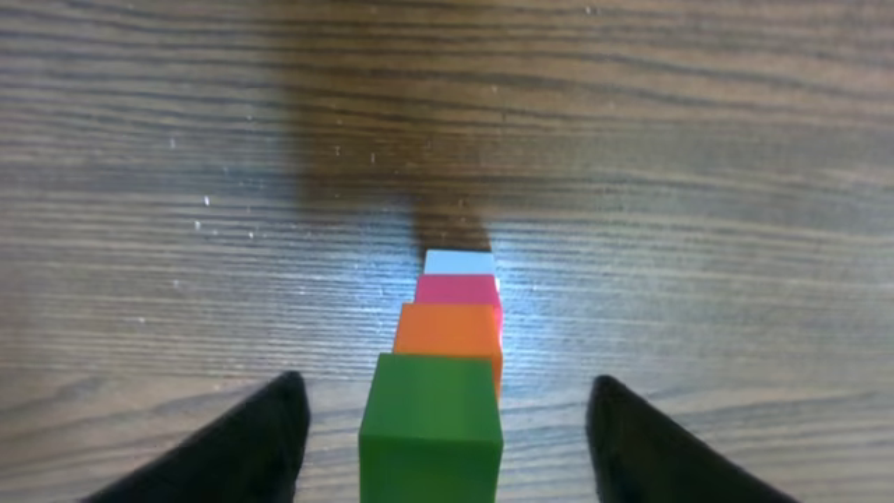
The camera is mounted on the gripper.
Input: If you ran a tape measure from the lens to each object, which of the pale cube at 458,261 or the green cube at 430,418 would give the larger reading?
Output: the pale cube
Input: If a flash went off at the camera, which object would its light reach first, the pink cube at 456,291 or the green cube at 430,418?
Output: the green cube
